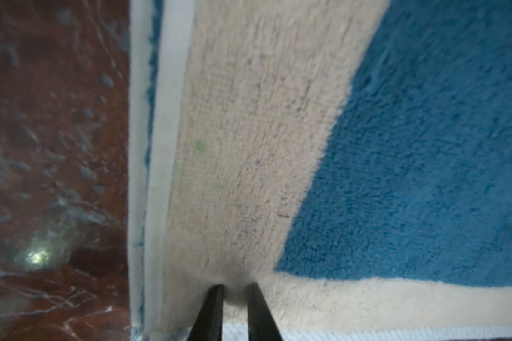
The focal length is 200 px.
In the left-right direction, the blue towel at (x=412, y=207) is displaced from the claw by 7 cm right.
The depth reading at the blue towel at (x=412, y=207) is 8 cm.
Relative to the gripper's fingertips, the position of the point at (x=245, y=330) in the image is lower.
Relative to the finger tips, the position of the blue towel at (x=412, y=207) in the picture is higher.
